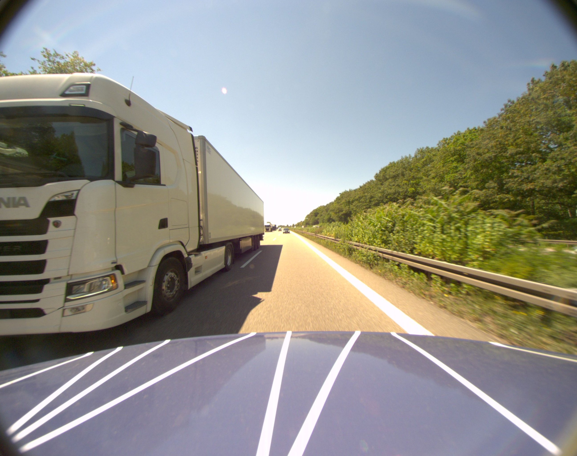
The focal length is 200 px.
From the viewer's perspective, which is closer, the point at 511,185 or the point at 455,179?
the point at 511,185

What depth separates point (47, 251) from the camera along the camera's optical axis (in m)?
2.62

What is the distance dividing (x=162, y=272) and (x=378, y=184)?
2597 inches

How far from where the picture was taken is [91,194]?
2.61 metres

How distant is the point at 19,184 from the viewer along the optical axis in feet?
8.75

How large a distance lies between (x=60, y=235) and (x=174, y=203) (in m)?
1.70

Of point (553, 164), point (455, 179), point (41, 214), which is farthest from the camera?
point (455, 179)

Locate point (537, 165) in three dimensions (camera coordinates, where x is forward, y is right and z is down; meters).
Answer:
(19.78, 24.18, -6.35)

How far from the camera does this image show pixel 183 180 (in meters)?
4.45

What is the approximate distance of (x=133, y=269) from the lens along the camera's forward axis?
2.97 m

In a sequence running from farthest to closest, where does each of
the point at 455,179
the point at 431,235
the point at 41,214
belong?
1. the point at 455,179
2. the point at 431,235
3. the point at 41,214

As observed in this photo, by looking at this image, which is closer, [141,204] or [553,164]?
[141,204]

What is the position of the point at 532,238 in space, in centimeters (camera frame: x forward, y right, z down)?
(400, 480, 16)

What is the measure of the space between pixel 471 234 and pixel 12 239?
8127 mm

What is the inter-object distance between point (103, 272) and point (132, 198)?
3.55 ft

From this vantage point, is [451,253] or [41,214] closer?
[41,214]

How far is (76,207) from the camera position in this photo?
2.60 meters

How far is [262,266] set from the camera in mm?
8807

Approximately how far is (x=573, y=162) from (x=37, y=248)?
2988 centimetres

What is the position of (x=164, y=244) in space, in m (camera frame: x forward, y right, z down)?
(3.71, -2.29, 0.26)

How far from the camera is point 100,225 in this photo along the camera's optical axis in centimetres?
264

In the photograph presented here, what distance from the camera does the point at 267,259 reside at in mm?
10592

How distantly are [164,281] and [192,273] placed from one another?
3.38 ft
